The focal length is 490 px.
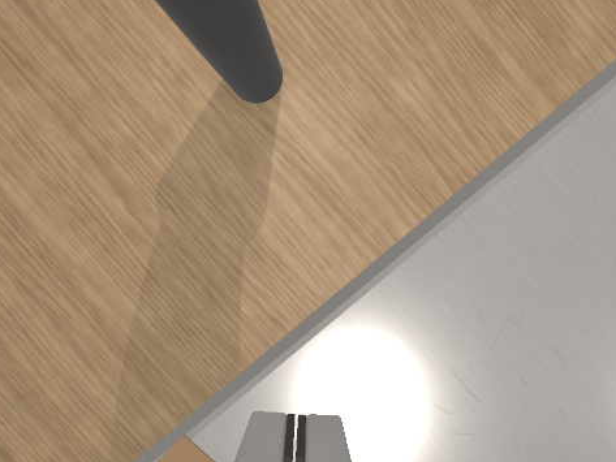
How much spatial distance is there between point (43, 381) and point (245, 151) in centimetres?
53.6

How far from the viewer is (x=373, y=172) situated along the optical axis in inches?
32.46

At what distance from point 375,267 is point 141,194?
74.6 cm

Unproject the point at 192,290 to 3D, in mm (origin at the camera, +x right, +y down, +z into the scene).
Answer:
(-199, 103, 850)

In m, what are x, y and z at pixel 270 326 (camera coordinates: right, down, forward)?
(-0.065, 0.164, 0.848)

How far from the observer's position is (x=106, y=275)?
0.854m

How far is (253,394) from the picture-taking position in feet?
0.514

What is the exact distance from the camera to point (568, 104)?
0.536 feet

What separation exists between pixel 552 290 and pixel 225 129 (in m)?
0.737

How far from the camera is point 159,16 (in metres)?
0.823

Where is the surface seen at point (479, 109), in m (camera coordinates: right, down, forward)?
(0.286, -0.201, 0.811)

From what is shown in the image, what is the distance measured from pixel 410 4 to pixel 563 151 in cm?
74.9

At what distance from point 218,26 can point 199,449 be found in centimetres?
41.2

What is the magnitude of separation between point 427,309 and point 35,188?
86.4 centimetres

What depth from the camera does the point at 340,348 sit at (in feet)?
0.508

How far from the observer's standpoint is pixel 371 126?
0.820 metres

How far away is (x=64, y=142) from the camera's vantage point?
843 mm

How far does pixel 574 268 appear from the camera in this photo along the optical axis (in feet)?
0.493
